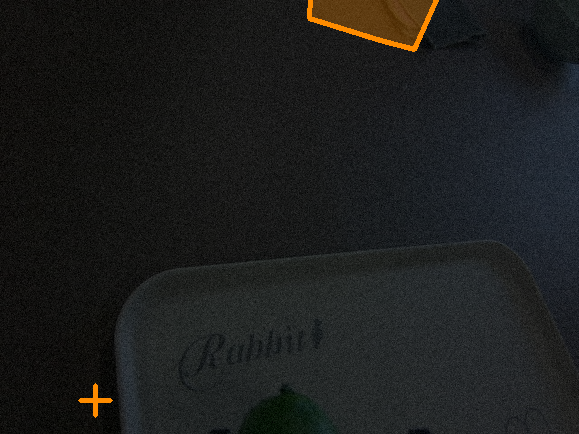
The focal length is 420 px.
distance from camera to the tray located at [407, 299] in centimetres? 29 cm
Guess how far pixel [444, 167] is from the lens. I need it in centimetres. 37 cm
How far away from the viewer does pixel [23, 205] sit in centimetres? 22 cm
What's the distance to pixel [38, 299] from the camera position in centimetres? 21 cm
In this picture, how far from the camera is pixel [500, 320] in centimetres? 32 cm
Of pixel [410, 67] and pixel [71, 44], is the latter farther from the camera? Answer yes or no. no
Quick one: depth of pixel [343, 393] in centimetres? 24 cm
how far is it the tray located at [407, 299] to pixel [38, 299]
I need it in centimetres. 22 cm
